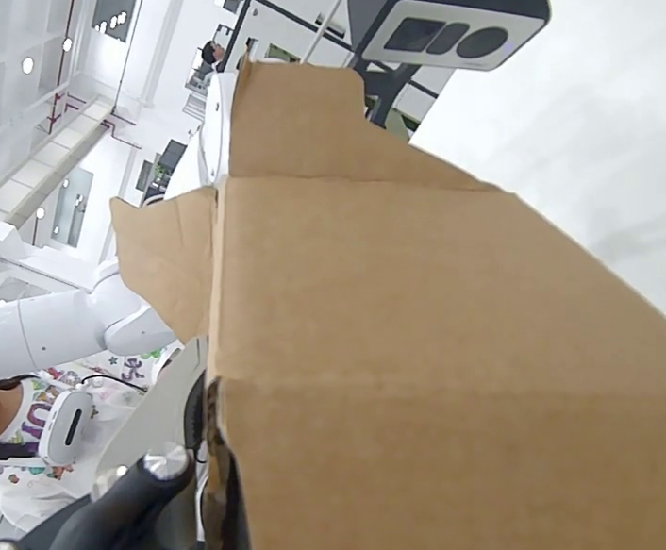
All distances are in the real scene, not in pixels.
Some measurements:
**Question:** Between point (131,104) and point (605,31), how far is it? A rough figure will do.
**Answer:** Approximately 6.9 metres

**Question:** Between point (85,26) and point (61,135), how far is it? A rough figure will do.
**Answer:** Approximately 1.5 metres

**Question:** Between point (183,62) and point (122,135), how far is it? A rough figure will do.
**Answer:** Approximately 1.3 metres

**Question:** what is distance of point (183,62) to the camera
A rough figure will do.
**Answer:** Approximately 5.8 metres

**Question:** Estimate depth: point (131,104). A rough figure will do.
**Answer:** Approximately 6.2 metres

**Question:** does point (109,65) exceed 10 metres in distance from the camera
Reply YES or NO.
**Answer:** NO

